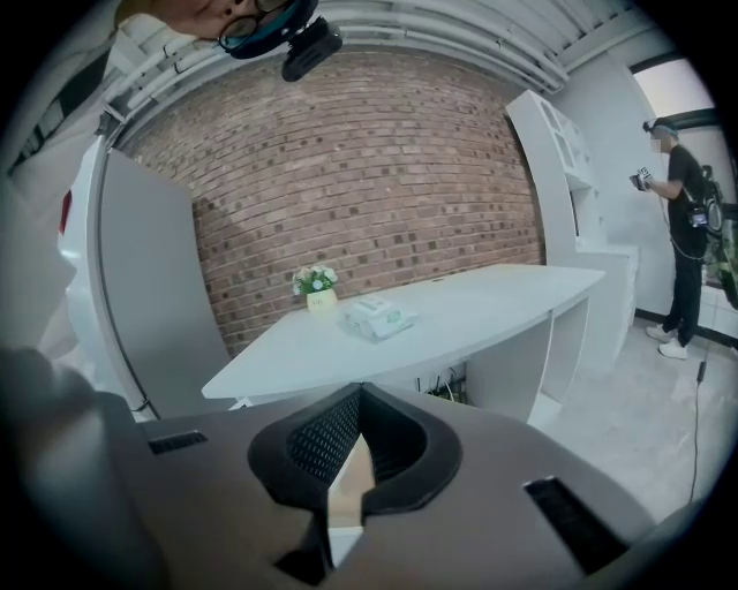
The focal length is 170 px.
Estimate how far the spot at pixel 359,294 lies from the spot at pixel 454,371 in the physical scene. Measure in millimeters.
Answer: 679 millimeters.
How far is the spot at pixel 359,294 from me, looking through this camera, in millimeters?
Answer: 828 millimeters.
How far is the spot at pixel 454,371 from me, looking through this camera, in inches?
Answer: 34.2 inches.
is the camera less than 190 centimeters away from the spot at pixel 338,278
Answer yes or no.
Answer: Yes.
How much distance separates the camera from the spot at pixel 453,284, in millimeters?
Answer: 650 millimeters.
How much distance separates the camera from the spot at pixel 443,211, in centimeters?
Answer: 81.6 centimeters.
